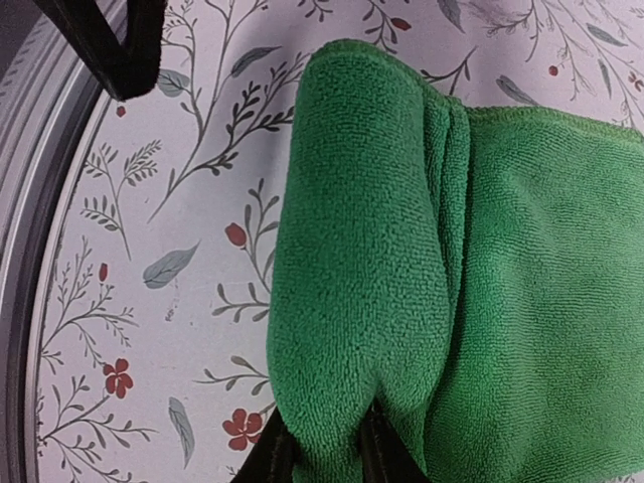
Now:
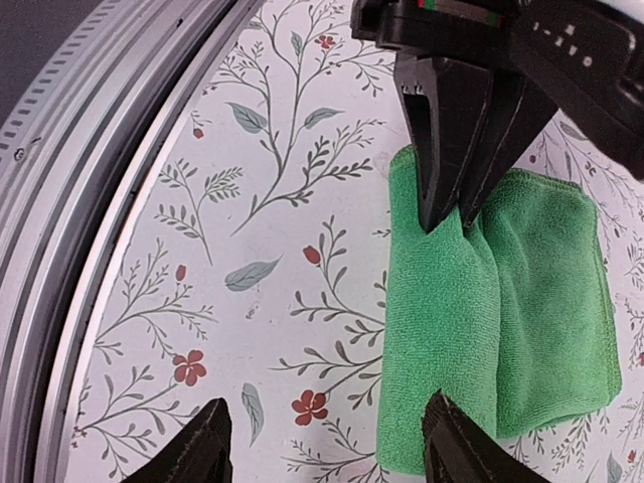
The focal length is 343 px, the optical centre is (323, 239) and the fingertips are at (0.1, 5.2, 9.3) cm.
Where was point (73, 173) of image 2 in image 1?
[21, 178]
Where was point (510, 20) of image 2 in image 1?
out of view
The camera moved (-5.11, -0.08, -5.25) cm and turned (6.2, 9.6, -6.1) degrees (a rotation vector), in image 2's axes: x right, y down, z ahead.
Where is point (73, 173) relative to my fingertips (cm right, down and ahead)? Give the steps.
Same point in image 1: (21, 178)
Lens distortion: too large to triangulate
Depth ≈ 18.0 cm
Right of the camera ≈ -16.3 cm
Down from the camera ≈ -4.3 cm
Offset = (right, down, depth) − fingertips = (-16.3, -4.3, 18.0) − (0.1, 5.2, 9.3) = (-16.4, -9.5, 8.7) cm
Is that point where the fingertips would close? no
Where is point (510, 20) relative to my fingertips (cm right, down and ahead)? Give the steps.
Same point in image 1: out of view, so can't triangulate
Depth ≈ 8.7 cm
Right of the camera ≈ 6.3 cm
Down from the camera ≈ -7.3 cm
Offset = (right, down, depth) − fingertips = (6.3, -7.3, 8.7) − (0.1, 5.2, 9.3) = (6.2, -12.5, -0.6) cm
Is that point where the fingertips would close? no
